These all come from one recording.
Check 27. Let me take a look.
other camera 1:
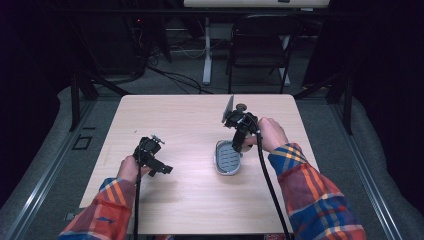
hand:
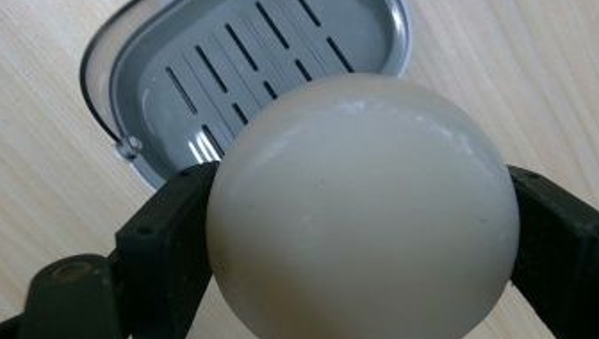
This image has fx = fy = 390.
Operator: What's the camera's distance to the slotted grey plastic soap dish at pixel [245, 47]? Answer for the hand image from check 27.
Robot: 181 millimeters
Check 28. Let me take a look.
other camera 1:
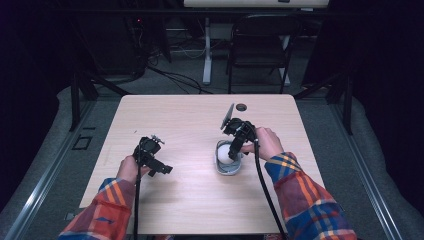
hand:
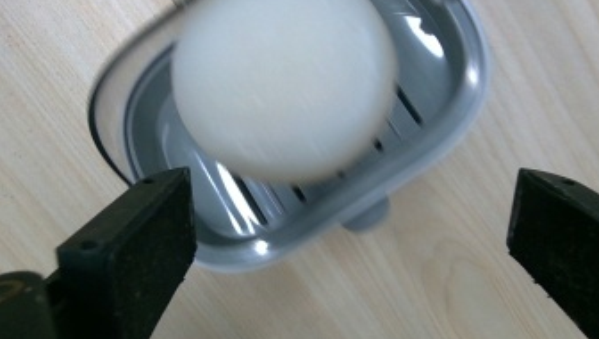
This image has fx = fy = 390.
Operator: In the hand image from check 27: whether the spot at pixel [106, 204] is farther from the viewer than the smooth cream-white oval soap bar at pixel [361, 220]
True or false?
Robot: true
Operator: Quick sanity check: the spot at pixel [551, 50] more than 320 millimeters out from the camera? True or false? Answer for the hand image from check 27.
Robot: false
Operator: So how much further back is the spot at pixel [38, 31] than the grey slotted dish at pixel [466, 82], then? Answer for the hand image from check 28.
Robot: 41 millimeters
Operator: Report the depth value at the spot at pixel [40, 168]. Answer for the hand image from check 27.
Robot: 211 millimeters
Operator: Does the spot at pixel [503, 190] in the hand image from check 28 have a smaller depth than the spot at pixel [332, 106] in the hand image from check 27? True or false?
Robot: false
